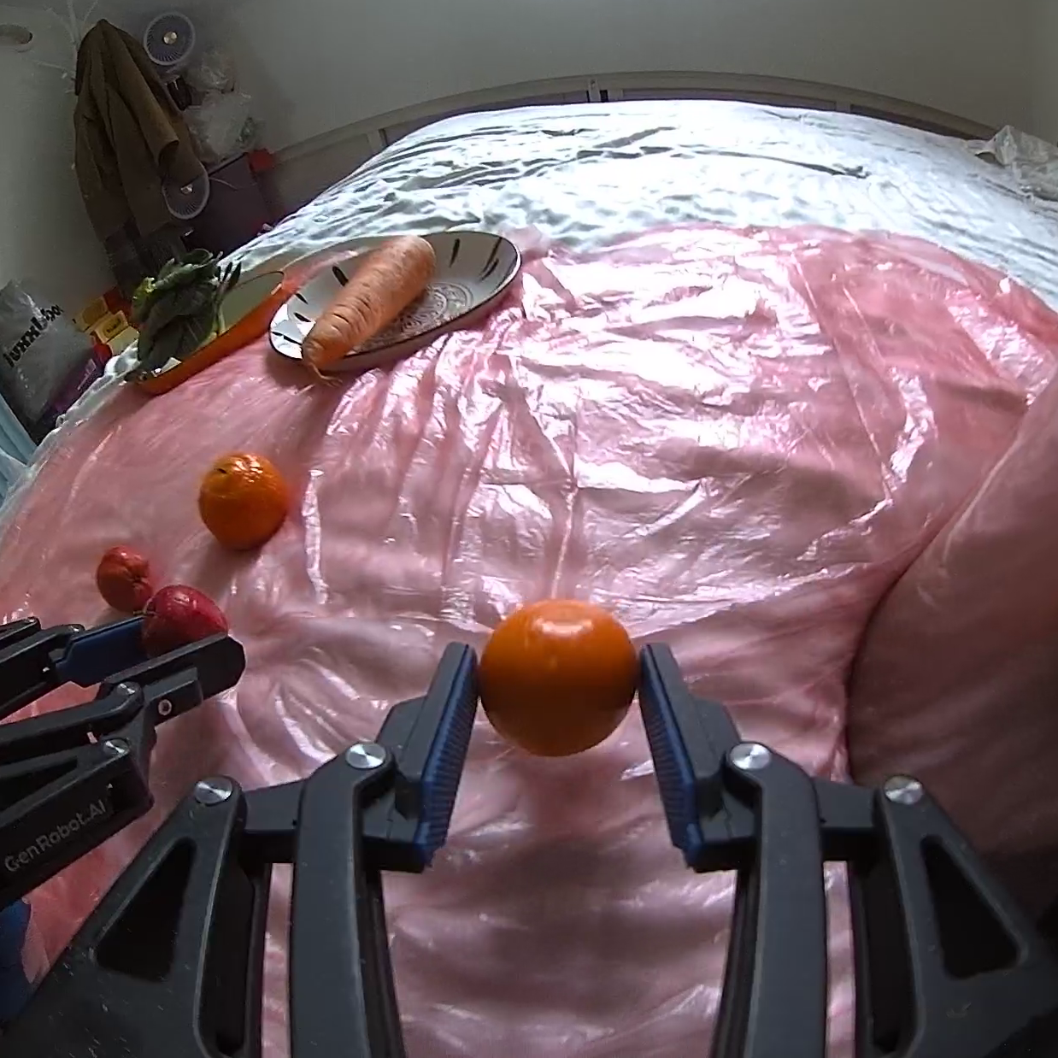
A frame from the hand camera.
> If I put my fingers on the right side of the small dark red round fruit located at (179, 616), from the camera's view, are they between the small dark red round fruit located at (179, 616) and the orange located at (559, 666)?
yes
> If a crop mistakenly cut the small dark red round fruit located at (179, 616) out of the photo, which half was removed, left or right?
left
